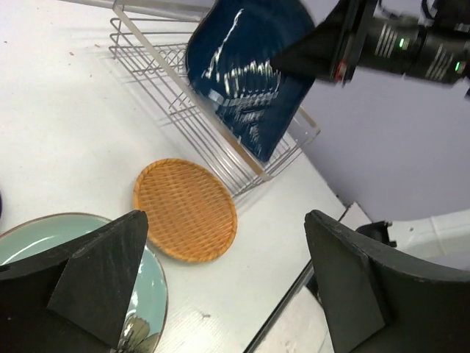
On which side, left or right, of the fingers is the dark blue plate at pixel (255, 99)? Answer in JSON. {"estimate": "right"}
side-to-side offset of the teal plate at pixel (37, 235) from fingertips
[cm] No need to be exact. Answer in JSON. Use signs: + is right. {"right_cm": -21}
Would the dark blue plate at pixel (255, 99) remain out ahead of the end effector after it moves 40 cm forward? Answer in JSON. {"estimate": false}
What is the remaining forward travel for the fingers to reach the teal plate at pixel (37, 235), in cm? No need to be exact. Answer in JSON. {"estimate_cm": 7}
